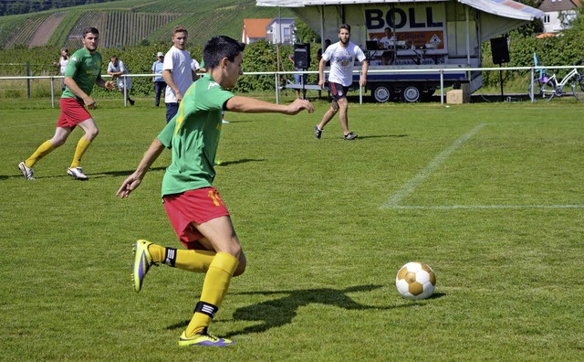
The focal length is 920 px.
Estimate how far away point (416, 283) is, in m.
6.312
